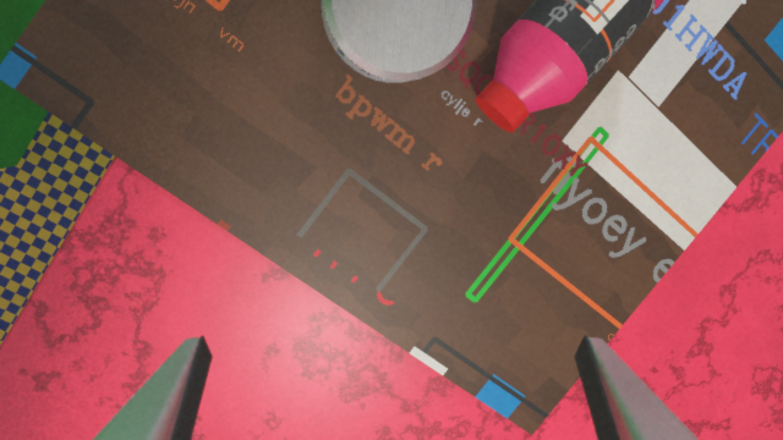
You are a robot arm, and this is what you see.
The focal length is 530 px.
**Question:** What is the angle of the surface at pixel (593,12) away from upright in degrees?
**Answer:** 79 deg

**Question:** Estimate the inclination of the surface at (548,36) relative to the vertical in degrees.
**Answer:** 59 deg

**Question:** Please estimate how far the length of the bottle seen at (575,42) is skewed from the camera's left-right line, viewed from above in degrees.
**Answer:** 47 deg

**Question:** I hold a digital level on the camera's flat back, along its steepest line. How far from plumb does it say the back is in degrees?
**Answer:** 74 deg

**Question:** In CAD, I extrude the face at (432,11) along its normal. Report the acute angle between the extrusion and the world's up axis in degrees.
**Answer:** 0 deg

